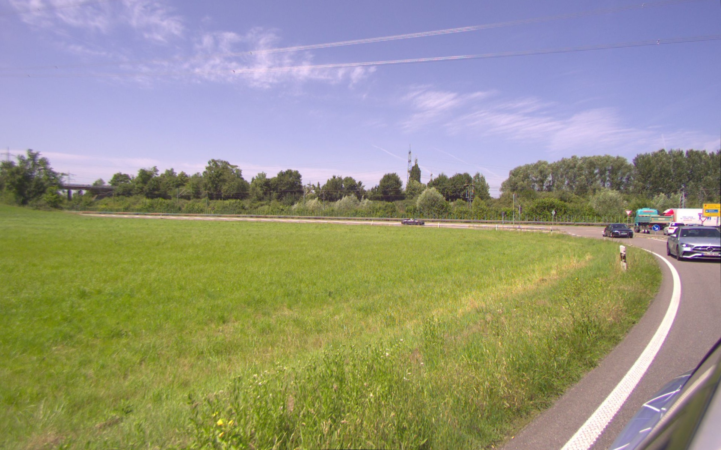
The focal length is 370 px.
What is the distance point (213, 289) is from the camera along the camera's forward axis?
1167 centimetres

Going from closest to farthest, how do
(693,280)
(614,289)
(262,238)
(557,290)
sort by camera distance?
(614,289) < (557,290) < (693,280) < (262,238)

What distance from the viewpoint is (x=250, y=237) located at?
101 ft

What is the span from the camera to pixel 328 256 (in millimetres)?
20318

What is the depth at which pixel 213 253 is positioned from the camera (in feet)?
69.6

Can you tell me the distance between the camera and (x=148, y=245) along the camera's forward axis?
24.0 m

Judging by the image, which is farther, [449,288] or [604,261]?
[604,261]

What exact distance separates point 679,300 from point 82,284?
15.9m

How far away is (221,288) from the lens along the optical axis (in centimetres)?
1172

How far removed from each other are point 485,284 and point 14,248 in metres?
24.5

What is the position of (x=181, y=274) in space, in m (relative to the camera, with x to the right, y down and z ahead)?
(-6.82, 2.02, 14.57)

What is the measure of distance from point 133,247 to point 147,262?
7.36 meters

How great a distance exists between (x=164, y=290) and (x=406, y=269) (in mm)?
9481

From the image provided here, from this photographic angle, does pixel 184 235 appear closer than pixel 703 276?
No

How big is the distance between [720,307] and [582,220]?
74850mm

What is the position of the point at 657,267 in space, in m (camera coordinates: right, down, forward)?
(9.55, 1.44, 11.79)

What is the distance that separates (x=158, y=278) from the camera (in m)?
13.2

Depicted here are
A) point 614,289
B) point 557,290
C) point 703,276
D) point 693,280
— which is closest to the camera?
point 614,289

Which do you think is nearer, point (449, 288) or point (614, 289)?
point (614, 289)

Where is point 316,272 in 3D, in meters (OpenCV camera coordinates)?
(-1.58, 2.01, 15.17)

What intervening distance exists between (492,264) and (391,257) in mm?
5166

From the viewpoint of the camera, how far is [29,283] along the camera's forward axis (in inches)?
478

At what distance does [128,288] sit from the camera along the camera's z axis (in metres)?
10.9
